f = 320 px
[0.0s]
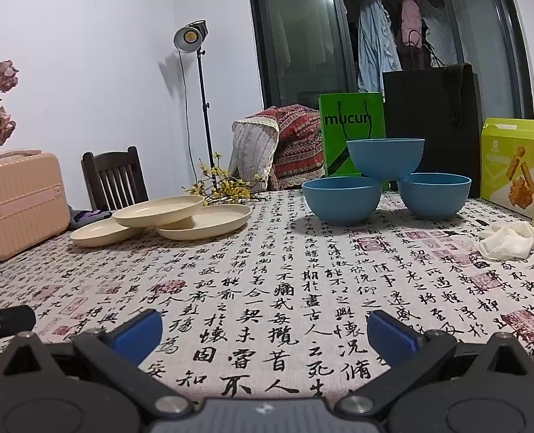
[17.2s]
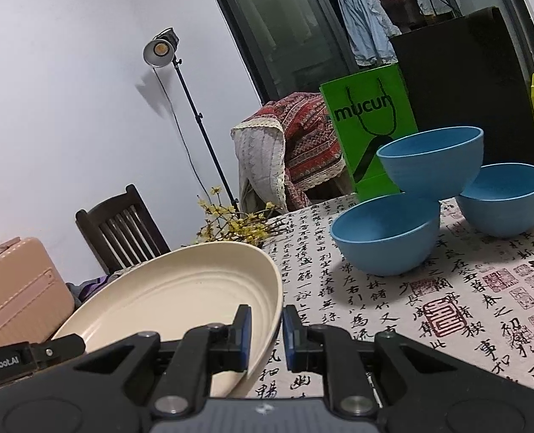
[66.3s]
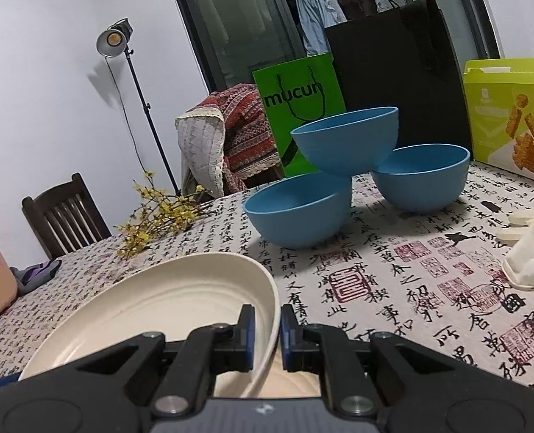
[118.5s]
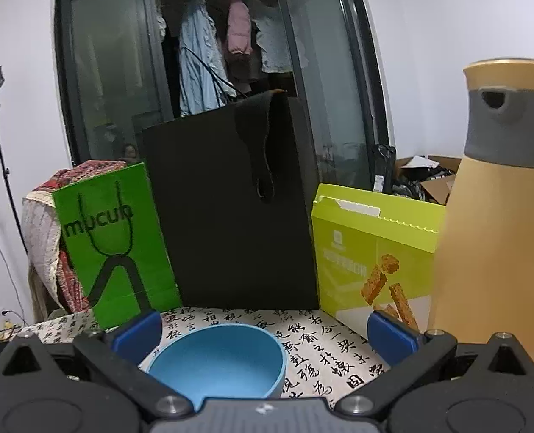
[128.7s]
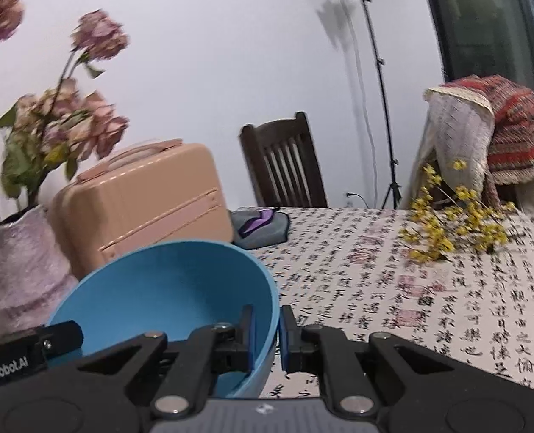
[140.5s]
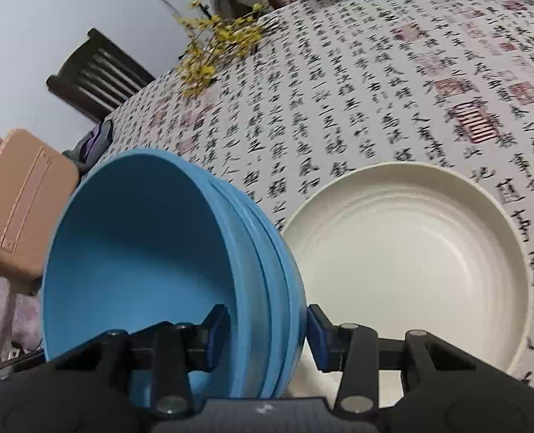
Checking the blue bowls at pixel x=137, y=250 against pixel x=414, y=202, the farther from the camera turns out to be pixel x=414, y=202.
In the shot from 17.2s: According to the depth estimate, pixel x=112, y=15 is 160 centimeters from the camera.
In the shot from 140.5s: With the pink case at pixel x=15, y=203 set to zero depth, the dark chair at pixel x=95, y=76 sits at 47 centimeters.
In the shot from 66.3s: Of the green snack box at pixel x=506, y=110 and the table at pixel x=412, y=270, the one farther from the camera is the green snack box.
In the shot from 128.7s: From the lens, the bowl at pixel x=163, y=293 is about 21 centimeters away.
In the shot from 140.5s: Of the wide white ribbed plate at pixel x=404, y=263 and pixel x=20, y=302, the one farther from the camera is pixel x=20, y=302.
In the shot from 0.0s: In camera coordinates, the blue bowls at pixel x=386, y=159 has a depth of 51 centimeters.
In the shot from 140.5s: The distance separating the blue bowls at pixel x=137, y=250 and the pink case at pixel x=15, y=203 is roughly 59 centimeters.
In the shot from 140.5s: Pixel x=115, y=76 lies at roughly 109 centimeters from the camera.
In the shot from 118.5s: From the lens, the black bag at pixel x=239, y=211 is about 48 centimeters away.
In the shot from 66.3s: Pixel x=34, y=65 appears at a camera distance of 108 centimeters.
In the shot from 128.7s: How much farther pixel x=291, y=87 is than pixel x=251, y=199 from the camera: 22 centimeters.
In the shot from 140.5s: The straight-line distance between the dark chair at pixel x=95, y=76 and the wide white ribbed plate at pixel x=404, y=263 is 123 centimeters.
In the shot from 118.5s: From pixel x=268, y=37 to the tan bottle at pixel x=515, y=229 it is 303 centimeters.
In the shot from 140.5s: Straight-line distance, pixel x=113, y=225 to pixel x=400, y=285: 21 centimeters.
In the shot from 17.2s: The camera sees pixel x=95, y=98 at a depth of 132 centimeters.
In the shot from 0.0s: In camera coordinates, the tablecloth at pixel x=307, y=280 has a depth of 36 centimeters.
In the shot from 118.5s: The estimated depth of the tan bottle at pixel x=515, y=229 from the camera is 14 centimeters.
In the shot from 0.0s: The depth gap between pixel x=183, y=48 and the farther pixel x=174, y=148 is 31 centimeters.
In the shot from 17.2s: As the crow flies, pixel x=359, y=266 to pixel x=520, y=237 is 24 centimeters.
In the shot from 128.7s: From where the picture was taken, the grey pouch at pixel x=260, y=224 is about 74 centimeters away.
